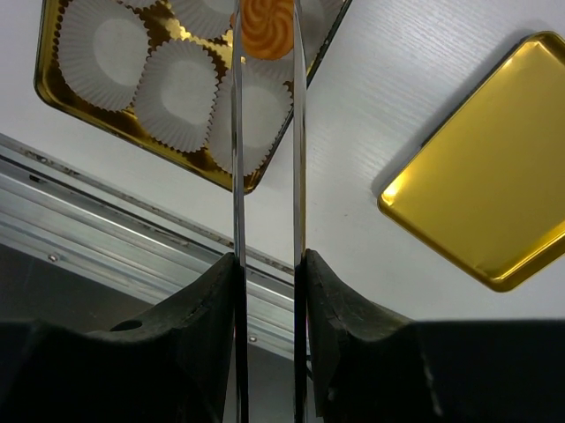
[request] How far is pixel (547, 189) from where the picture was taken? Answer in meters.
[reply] 0.298
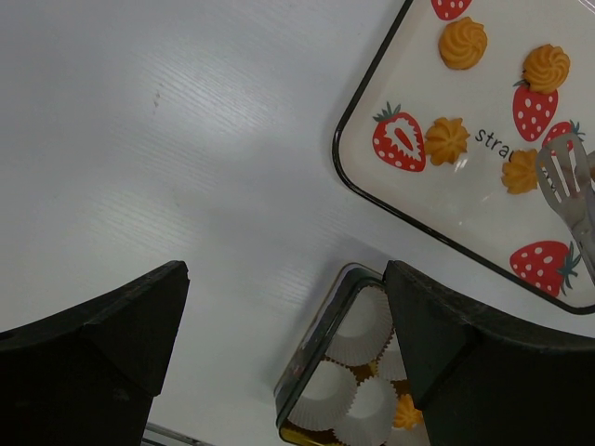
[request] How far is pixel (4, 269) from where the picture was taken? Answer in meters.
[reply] 0.313
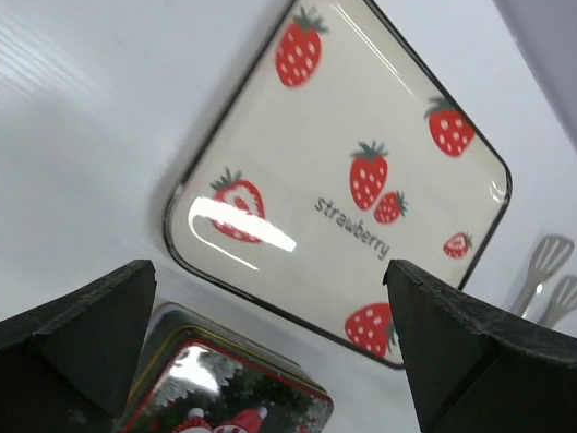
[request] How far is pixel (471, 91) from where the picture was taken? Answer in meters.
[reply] 0.447
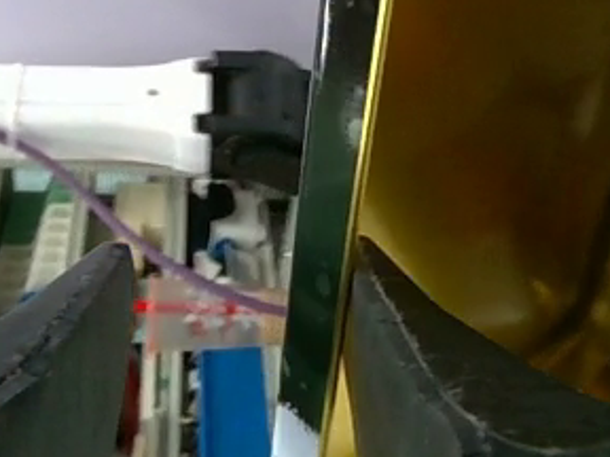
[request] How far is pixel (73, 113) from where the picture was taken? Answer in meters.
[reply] 0.534
